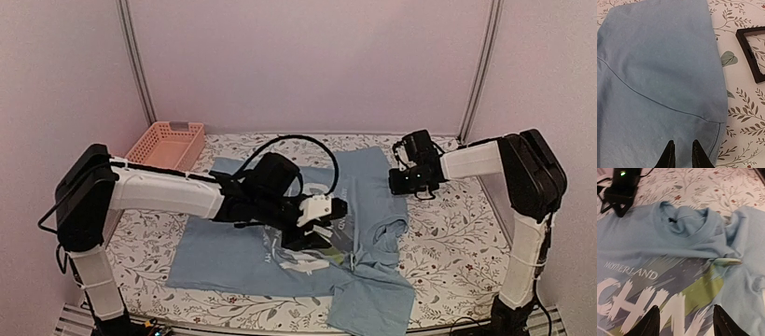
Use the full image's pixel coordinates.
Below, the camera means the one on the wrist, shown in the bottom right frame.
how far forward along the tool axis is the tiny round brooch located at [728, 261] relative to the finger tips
0.10 meters

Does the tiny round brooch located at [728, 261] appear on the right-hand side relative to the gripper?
yep

